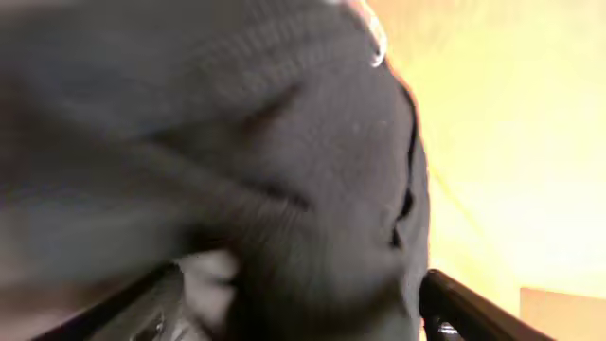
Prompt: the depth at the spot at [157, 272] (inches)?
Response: Approximately 3 inches

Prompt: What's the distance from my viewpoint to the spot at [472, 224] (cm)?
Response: Approximately 67 centimeters

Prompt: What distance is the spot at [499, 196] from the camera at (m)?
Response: Approximately 0.53 meters

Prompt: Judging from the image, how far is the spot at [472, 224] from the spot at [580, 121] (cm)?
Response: Approximately 40 centimeters

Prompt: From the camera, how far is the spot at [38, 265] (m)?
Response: Approximately 0.08 meters

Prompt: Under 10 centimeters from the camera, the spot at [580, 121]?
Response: No

